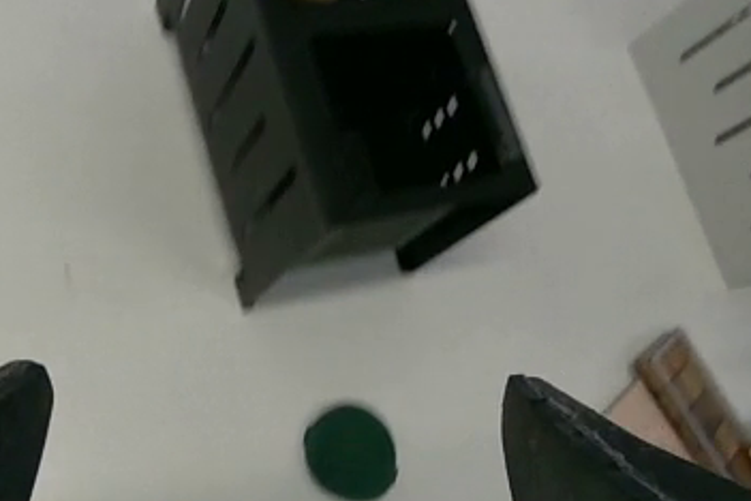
How far am I from the green compact at <349, 452>, measured at the fingertips? (in cm) Roughly is fine. ~30 cm
